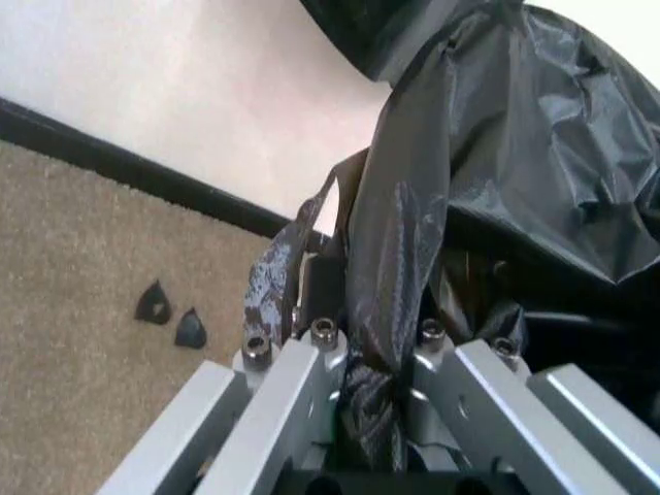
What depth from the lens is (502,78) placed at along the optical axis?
12.7 centimetres

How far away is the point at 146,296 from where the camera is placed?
461 millimetres

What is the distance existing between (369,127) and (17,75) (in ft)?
1.39

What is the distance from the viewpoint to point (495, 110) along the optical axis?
0.12 m

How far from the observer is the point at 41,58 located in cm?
34.8

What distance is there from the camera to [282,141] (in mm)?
493

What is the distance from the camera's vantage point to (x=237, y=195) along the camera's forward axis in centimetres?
56.2

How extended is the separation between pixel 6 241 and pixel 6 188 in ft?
0.17

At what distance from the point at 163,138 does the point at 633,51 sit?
653 millimetres

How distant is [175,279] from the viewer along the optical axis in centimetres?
49.8

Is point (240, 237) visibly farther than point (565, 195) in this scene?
Yes

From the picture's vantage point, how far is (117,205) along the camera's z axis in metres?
0.47

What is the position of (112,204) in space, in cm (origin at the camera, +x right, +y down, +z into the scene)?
(-30.9, -4.9, 46.8)

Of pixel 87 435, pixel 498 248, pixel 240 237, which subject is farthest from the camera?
pixel 240 237

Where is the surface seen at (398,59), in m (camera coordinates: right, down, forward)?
(0.061, -0.127, 0.293)

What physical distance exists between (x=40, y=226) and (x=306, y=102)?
0.35 m

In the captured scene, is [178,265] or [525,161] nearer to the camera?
[525,161]

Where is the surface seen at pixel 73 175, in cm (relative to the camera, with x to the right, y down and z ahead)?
(-34.7, -7.6, 44.3)

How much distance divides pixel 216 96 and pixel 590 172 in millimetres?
400

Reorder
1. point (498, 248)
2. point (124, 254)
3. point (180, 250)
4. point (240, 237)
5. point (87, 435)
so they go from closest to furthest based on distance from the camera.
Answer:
point (498, 248), point (87, 435), point (124, 254), point (180, 250), point (240, 237)

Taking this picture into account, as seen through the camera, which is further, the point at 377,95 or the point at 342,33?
the point at 377,95

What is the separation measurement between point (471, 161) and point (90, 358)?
45.3 cm

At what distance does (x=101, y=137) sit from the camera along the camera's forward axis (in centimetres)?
43.2
